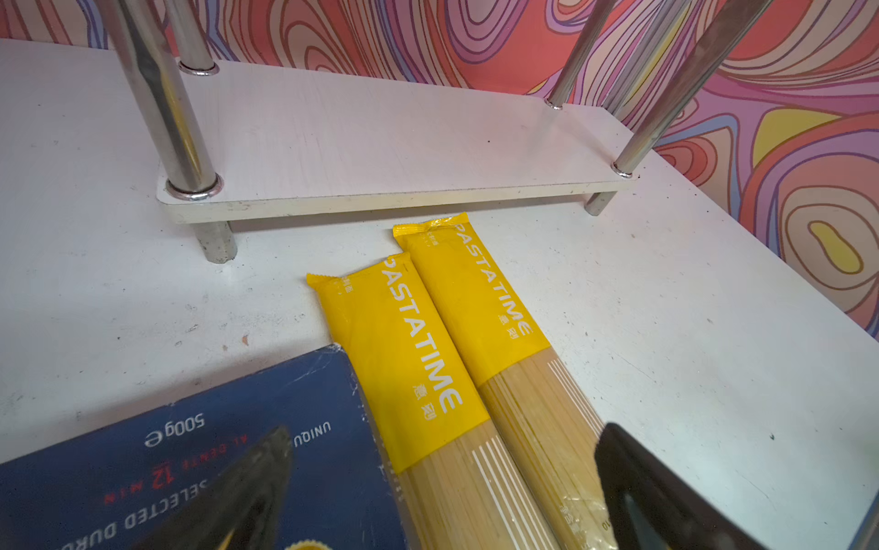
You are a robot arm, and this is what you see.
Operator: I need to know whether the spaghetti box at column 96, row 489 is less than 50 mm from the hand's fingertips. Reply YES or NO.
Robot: NO
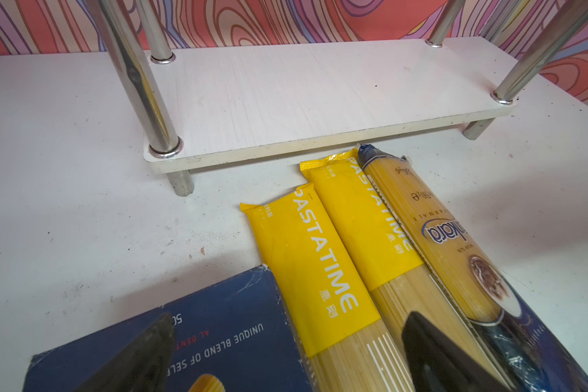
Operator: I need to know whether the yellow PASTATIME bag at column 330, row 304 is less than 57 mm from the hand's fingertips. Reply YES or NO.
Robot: NO
